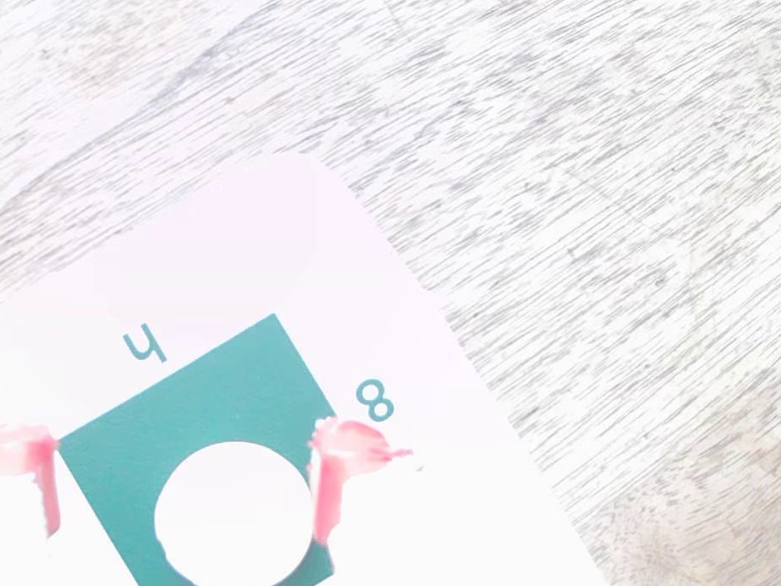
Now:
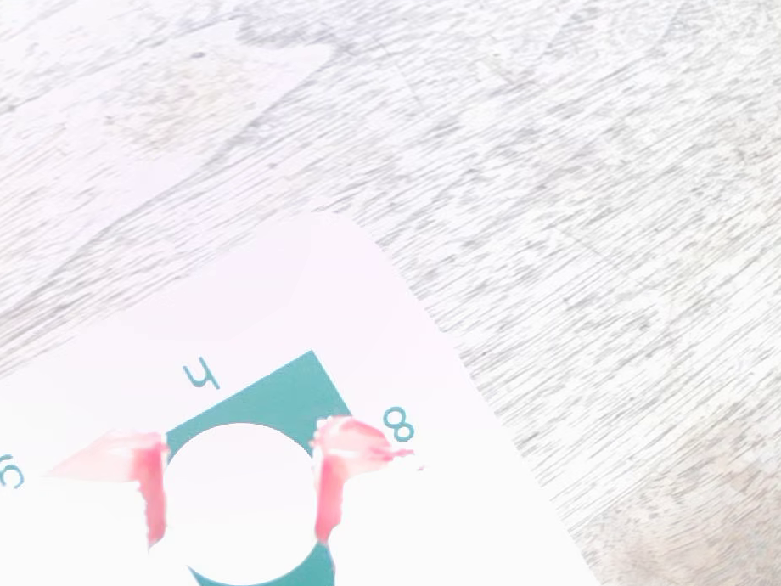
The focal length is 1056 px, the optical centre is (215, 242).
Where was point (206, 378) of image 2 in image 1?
[150, 348]
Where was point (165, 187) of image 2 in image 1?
[105, 128]
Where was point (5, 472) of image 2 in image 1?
out of view
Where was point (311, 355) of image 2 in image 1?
[272, 319]
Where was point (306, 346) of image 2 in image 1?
[267, 308]
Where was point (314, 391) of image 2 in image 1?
[277, 362]
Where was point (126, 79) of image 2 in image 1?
[63, 8]
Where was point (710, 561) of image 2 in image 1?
[736, 554]
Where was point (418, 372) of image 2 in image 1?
[401, 337]
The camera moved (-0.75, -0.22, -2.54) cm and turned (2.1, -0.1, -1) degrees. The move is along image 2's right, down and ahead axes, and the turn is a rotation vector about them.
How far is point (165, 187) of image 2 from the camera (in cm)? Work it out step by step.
Match in image 1: (105, 128)
Lens distortion: small
Corrected for the turn = (105, 128) rotated by (-2.1, 0.1, 1) degrees = (109, 165)
Disparity in x = 109 − 165 = -56 px
Pixels from centre = 109 − 215 = -106 px
Depth = (focal length × move right − pixels from centre × move ahead) ÷ disparity = (1056 × (-0.75) − (-106) × (-2.54)) ÷ (-56) = (-792 − 269.24) ÷ (-56) = -1061.24 ÷ (-56) = 19.0 cm
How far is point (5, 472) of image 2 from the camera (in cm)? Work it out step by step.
Match in image 1: out of view, so can't triangulate
Depth by eye ≈ 17.7 cm
